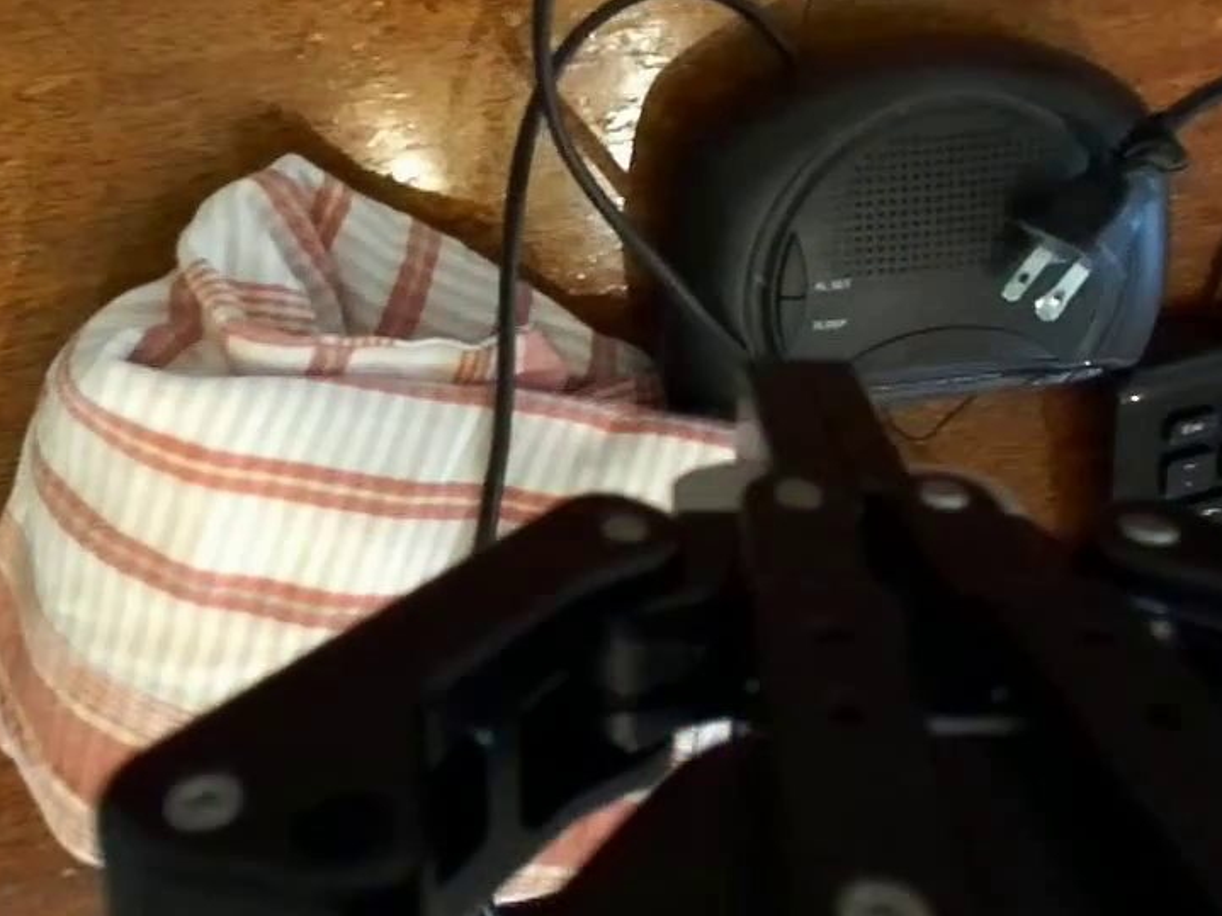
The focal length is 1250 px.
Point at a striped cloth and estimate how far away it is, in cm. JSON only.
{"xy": [257, 434], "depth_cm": 27.7}
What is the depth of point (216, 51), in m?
0.32
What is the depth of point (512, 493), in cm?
31.2
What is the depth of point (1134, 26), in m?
0.34
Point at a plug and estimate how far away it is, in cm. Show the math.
Location: (1073, 218)
Edges: (1012, 301), (1115, 163)
Size in the image = sqrt((1115 - 1012)**2 + (301 - 163)**2) = 172 px
Real size ~ 4.0 cm
Depth = focal length * real size / size in the image = 1250 * 4.0 / 172 = 29.1 cm
